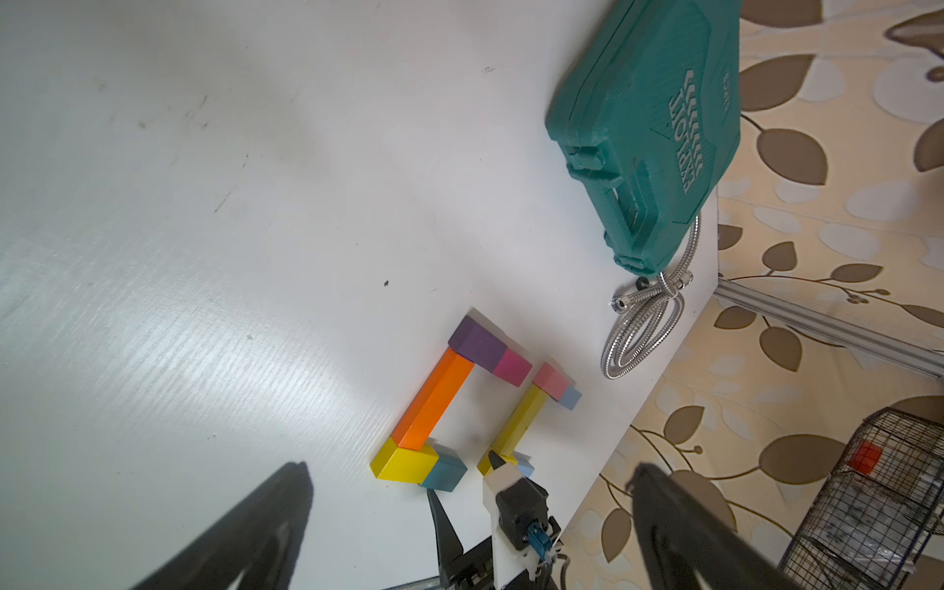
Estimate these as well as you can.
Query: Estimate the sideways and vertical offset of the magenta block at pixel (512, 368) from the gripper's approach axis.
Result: 1.7 in to the right and 5.1 in down
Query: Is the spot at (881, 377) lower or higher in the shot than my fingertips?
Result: Higher
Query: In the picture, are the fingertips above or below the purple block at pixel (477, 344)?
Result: Below
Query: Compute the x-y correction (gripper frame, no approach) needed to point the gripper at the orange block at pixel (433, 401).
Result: 1.3 in to the left and 4.6 in down
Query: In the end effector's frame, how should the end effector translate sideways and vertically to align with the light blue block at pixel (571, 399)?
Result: 5.5 in to the right and 9.5 in down
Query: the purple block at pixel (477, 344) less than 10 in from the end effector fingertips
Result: Yes
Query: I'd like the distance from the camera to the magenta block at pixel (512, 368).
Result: 13.3 in
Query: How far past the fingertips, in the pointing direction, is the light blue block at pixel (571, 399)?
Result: 11.2 in
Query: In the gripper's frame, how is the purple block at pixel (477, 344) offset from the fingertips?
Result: 0.2 in to the right, 3.2 in down and 7.0 in forward
